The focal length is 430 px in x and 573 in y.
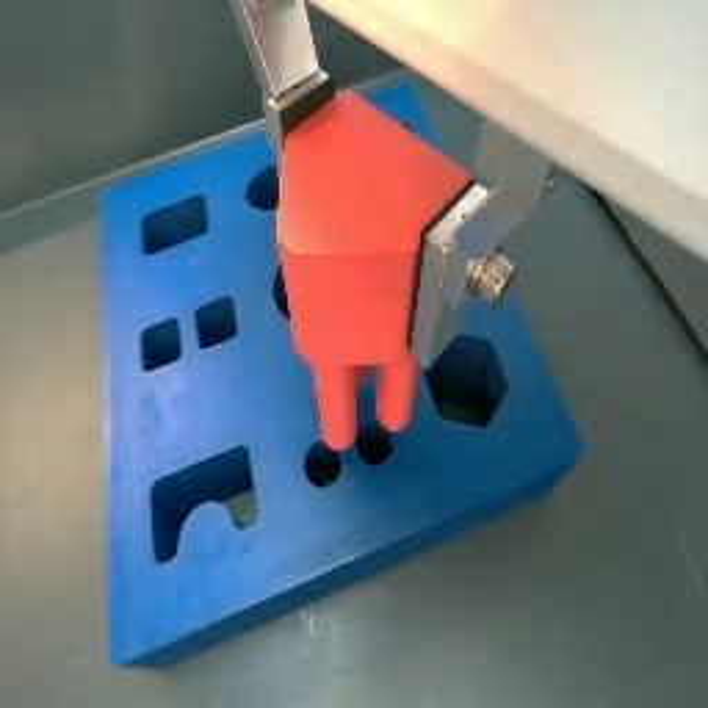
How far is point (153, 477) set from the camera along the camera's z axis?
0.705 feet

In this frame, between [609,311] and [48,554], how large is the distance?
0.374 meters

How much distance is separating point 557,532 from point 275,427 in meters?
0.163

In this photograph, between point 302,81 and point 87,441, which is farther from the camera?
point 87,441

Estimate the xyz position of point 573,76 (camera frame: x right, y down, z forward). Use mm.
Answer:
(34, -31, 63)

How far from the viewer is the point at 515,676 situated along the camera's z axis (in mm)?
216

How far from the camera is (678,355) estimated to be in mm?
275

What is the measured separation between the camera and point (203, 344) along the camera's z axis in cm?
25.6

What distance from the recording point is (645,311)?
0.947 feet

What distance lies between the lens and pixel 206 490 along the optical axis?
0.239 meters

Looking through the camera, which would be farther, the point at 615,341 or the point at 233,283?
the point at 615,341

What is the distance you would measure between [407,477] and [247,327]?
109 mm

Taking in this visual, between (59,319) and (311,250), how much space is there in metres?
0.290

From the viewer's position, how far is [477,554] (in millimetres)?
238

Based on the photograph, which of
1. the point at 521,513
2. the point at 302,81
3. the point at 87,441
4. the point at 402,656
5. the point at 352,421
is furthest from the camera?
the point at 87,441

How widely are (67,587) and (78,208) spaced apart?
9.22 inches

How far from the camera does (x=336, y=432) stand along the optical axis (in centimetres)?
18.4

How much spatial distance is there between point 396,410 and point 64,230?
0.320 meters

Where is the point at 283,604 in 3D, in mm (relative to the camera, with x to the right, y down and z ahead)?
(-31, 92, 211)

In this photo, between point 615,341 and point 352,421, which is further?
point 615,341

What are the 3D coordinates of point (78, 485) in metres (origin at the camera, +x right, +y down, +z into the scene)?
(-0.168, 0.062, 0.268)

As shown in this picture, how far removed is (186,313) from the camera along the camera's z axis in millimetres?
251

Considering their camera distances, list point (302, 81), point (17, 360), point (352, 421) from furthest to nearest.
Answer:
1. point (17, 360)
2. point (352, 421)
3. point (302, 81)
